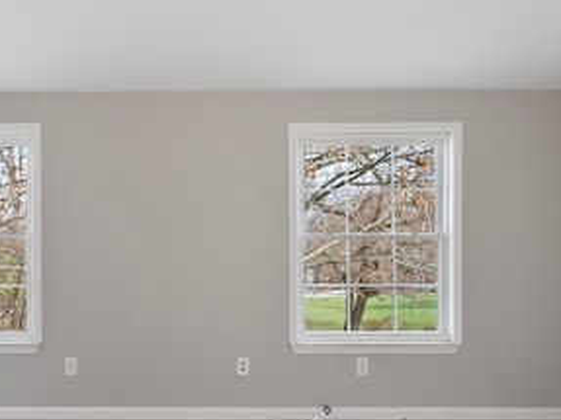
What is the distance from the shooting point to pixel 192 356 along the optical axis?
12.8 feet

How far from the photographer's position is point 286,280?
158 inches

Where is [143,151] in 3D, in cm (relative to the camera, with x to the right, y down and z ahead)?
(-96, -40, 399)

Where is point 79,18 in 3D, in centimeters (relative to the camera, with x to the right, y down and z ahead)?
(-115, -108, 326)

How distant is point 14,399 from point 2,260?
98 centimetres

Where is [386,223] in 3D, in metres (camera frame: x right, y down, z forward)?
(0.72, 0.11, 4.27)

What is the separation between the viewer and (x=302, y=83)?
4.07 m

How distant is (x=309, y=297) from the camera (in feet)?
13.5

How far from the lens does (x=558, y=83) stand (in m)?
4.30

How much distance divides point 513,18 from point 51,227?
3.11 metres

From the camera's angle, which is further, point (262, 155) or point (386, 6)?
point (262, 155)

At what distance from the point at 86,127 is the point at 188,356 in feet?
5.70

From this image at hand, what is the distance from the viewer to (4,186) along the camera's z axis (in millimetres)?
3927

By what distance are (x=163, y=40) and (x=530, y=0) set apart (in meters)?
2.03

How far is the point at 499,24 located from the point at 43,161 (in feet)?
9.72

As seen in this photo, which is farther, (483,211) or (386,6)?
(483,211)

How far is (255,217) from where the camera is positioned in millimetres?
4036

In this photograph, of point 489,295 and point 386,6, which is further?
point 489,295

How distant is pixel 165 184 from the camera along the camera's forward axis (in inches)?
157

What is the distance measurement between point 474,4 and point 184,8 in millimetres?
1572

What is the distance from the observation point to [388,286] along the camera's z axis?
4.22 metres
